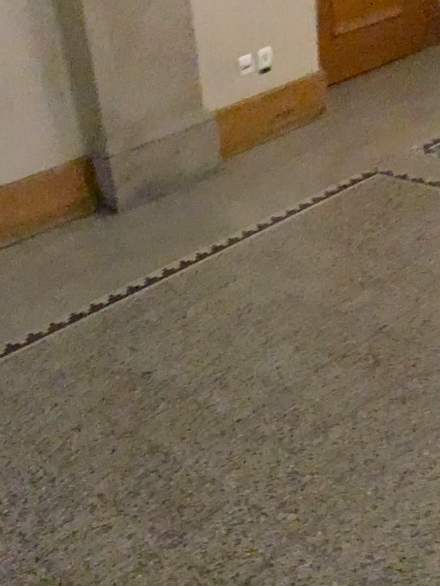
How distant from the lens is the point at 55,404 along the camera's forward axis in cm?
237

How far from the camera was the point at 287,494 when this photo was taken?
195 cm

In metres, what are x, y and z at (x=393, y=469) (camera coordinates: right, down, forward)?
(0.40, 0.41, 1.98)

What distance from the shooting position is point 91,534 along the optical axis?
190cm

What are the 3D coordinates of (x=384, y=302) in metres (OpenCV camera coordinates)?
(0.51, 0.03, 2.67)

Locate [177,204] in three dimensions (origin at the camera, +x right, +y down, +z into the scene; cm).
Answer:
(-17, -36, 357)

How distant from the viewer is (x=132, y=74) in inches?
138

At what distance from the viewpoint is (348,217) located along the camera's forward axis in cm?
328

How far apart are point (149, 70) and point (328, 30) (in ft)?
4.82

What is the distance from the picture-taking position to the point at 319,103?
14.9ft

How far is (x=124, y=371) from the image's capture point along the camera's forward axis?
249 centimetres

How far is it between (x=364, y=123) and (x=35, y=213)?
1713 millimetres

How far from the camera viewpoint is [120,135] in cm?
354

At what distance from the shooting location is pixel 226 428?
2.19 metres

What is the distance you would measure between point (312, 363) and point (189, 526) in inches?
27.1
